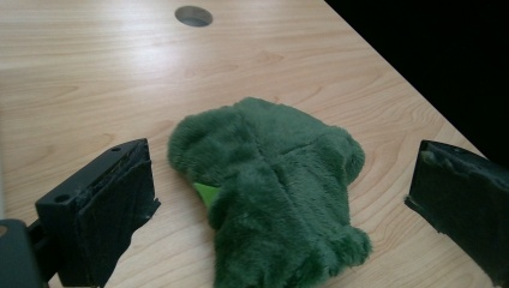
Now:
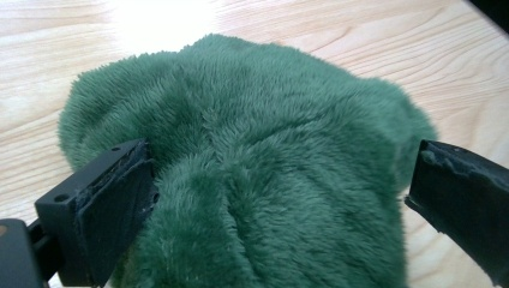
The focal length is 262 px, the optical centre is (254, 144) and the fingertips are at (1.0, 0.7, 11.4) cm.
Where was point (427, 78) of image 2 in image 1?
[370, 121]
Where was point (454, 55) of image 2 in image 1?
[387, 106]
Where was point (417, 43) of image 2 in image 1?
[364, 98]
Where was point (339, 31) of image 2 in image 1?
[314, 90]
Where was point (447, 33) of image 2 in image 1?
[383, 91]
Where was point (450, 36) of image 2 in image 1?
[385, 93]
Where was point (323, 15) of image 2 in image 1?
[303, 79]
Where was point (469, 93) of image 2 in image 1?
[396, 130]
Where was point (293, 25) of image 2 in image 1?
[285, 86]
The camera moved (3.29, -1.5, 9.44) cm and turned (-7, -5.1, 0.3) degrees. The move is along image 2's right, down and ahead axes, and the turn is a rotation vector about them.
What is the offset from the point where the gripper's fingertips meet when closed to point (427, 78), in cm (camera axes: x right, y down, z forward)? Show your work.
Same point in image 1: (370, 121)
Lens distortion: small, but the shift is too small to rely on once the turn is undone
Estimated depth ≈ 19.6 cm
Right of the camera ≈ 13.1 cm
Down from the camera ≈ -5.0 cm
From the fingertips = (right, down, depth) − fingertips = (13.1, -5.0, 19.6) − (1.0, 0.7, 11.4) = (12.1, -5.7, 8.2) cm
Between the fingers? no
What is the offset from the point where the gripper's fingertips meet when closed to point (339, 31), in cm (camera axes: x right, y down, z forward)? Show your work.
Same point in image 1: (314, 90)
Lens distortion: small
Without the rotation = (314, 90) rotated by (7, 5.1, -0.3) degrees = (341, 53)
Parallax in y = 53 − 31 = 22 px
Pixels from centre = 53 − 144 = -91 px
Depth = (focal length × move down − pixels from centre × move ahead) / parallax = (262 × (-1.5) − (-91) × 9.44) / 22 = (-393 − (-859.04)) / 22 = 466.04 / 22 = 21.2 cm
Right of the camera = (x − centre x) × depth / focal length = (339 − 254) × 21.2 / 262 = 6.9 cm
Down from the camera = (y − centre y) × depth / focal length = (31 − 144) × 21.2 / 262 = -9.1 cm
From the fingertips = (right, down, depth) − fingertips = (6.9, -9.1, 21.2) − (1.0, 0.7, 11.4) = (5.9, -9.8, 9.8) cm
Between the fingers? no
